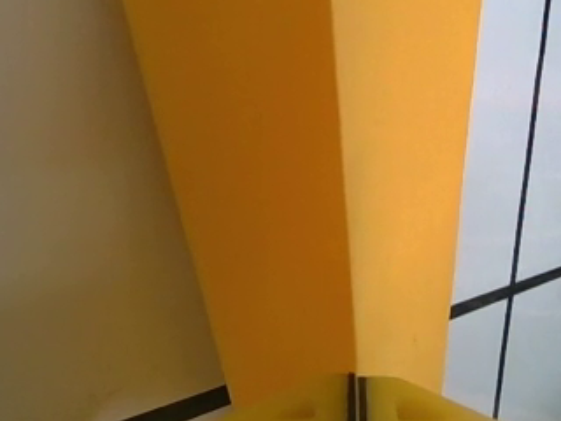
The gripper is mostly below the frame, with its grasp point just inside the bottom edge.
1. How much more must the gripper move forward for its fingers to be level with the paper located at x=300, y=85?
(A) 0.3 in
(B) 0.2 in
(C) 0.5 in
(D) 1.0 in
(D)
2. State the lateral offset of the paper located at x=300, y=85 with respect to the gripper tips.
0.3 in to the left
3. The paper located at x=300, y=85: how far above or below the gripper axis, as the wrist camera sees it?
(A) 1.5 in down
(B) 1.5 in up
(B)
